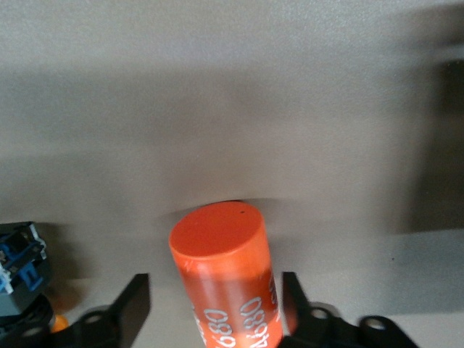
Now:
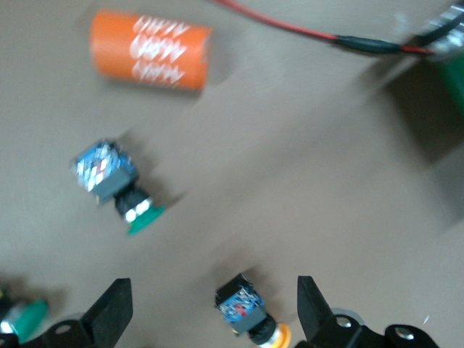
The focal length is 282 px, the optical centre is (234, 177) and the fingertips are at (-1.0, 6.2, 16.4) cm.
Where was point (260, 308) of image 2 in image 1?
[13, 298]
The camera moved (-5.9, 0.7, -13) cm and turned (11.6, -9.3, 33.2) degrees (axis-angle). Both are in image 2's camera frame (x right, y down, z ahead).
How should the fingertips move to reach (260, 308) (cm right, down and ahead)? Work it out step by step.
In image 1: (13, 298)
Lens distortion: small
With the camera's turn undone = (13, 298) rotated by (-11.6, 9.3, -33.2) degrees = (170, 456)
Disparity in y = 456 - 308 = 148 px
Pixels from centre = 456 - 177 = 279 px
Depth = (focal length * move down - pixels from centre * move ahead) / disparity = (282 * 0.7 - 279 * (-13)) / 148 = (197.4 - (-3627)) / 148 = 3824.4 / 148 = 25.8 cm
Right of the camera = (x - centre x) * depth / focal length = (260 - 234) * 25.8 / 282 = 2.4 cm
Down from the camera = (y - centre y) * depth / focal length = (308 - 177) * 25.8 / 282 = 12.0 cm
From the fingertips = (right, down, depth) - fingertips = (2.4, 12.0, 25.8) - (-1.0, 6.2, 16.4) = (3.4, 5.8, 9.4) cm
If I closed now, would that point be between the fingertips? no
